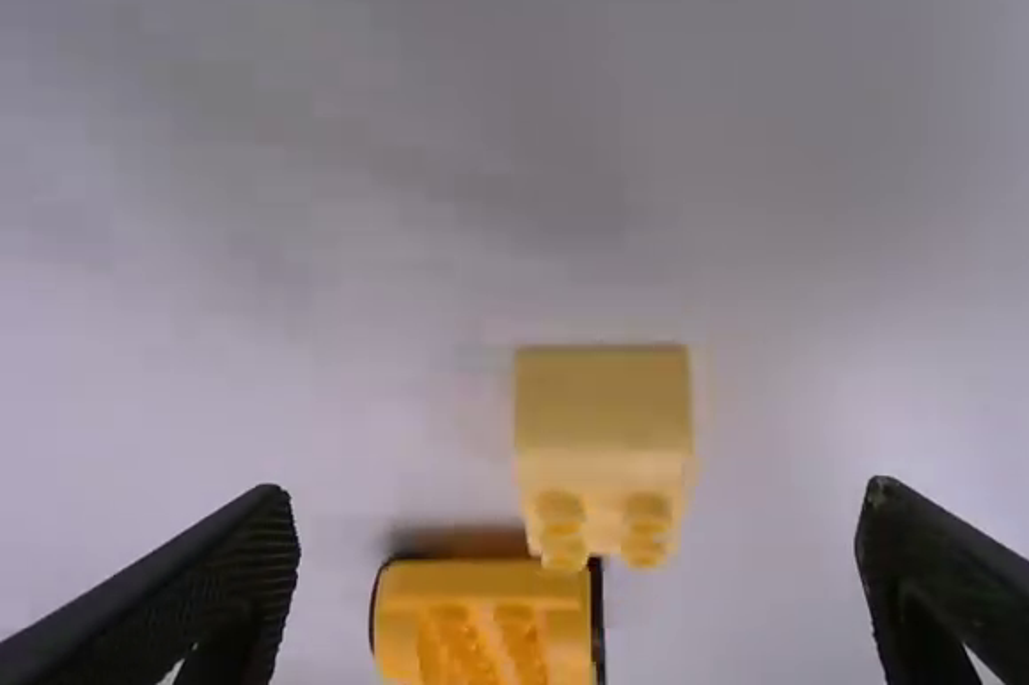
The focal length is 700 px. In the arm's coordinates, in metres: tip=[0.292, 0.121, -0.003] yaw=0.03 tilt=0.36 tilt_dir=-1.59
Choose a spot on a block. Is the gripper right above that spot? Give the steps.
Block: at (605, 423)
Where the gripper would land: (577, 316)
Error right in the image ≈ 0.005 m
Error up in the image ≈ -0.013 m
Image right, in the arm's axes = (cos(yaw), sin(yaw)) = (cos(0.03), sin(0.03)) = (1.000, 0.030)
Image up, in the arm's axes = (-sin(yaw), cos(yaw)) = (-0.030, 1.000)
Move = error right × image right + error up × image up = 0.005 × (1.000, 0.030) + (-0.013) × (-0.030, 1.000) = (0.005, -0.013) m
Goal = tip + move = (0.292, 0.121) + (0.005, -0.013) = (0.297, 0.108) m
Length of the move = √(0.005² + (-0.013)²) = 0.014 m
Lined up (within 0.02 m)? 0.014 < 0.02, so yes
